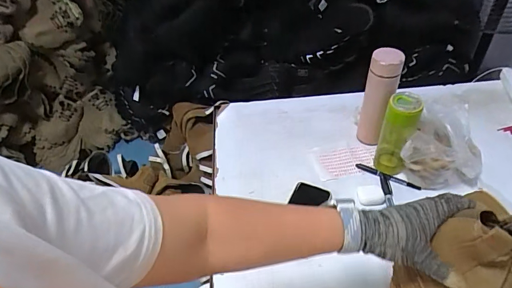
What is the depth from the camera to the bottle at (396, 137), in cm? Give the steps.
Edge pixels: (410, 92), (383, 173)
Real size across the view ≈ 17.8 cm
Size in the image = √((410 − 383)² + (173 − 92)²) = 85 px
Focal length ≈ 370 px
Depth = focal length × real size / size in the image = 370 × 17.8 / 85 = 77.5 cm
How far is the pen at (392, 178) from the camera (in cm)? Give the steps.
Edge pixels: (355, 164), (421, 189)
Real size across the view ≈ 15.6 cm
Size in the image = √((421 − 355)² + (189 − 164)²) = 71 px
Depth = focal length × real size / size in the image = 370 × 15.6 / 71 = 81.3 cm
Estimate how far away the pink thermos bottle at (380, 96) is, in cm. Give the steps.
Edge pixels: (390, 47), (367, 145)
Real size across the view ≈ 22.3 cm
Size in the image = √((390 − 367)² + (145 − 47)²) = 101 px
Depth = focal length × real size / size in the image = 370 × 22.3 / 101 = 81.7 cm
